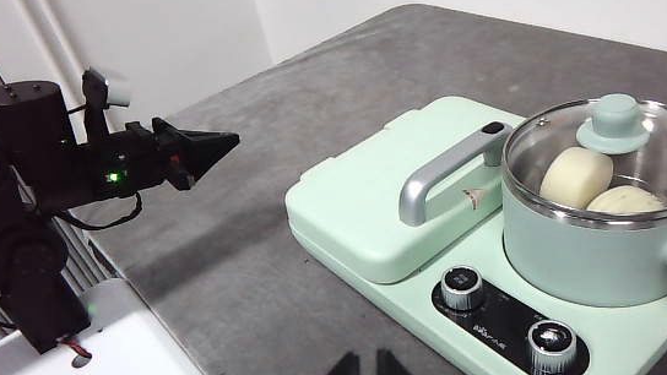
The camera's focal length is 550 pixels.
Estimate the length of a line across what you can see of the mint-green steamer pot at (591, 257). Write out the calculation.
Physical size: about 16.4 cm
Edges: (613, 305), (648, 102)
Size in the image = sqrt((648 - 613)^2 + (305 - 102)^2) = 206 px
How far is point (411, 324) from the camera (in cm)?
46.2
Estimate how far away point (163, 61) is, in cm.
154.2
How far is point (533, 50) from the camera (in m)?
0.889
